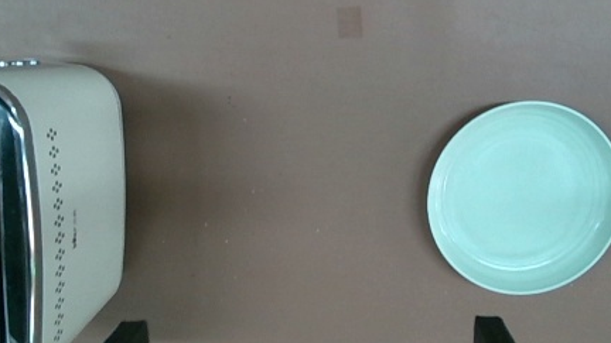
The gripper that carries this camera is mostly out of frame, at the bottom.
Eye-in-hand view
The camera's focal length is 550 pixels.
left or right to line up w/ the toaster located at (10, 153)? left
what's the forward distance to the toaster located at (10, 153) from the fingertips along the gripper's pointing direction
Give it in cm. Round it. 20
